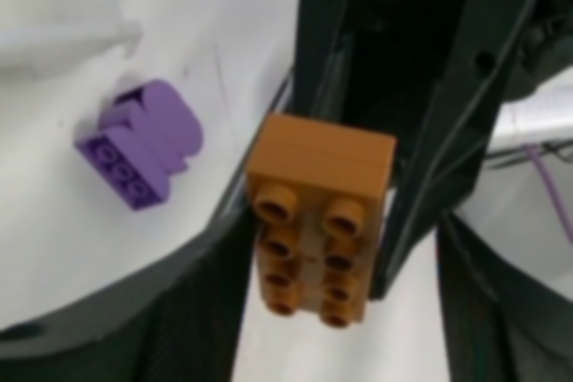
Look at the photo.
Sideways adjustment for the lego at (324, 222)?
4 mm left
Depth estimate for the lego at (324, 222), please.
137 mm
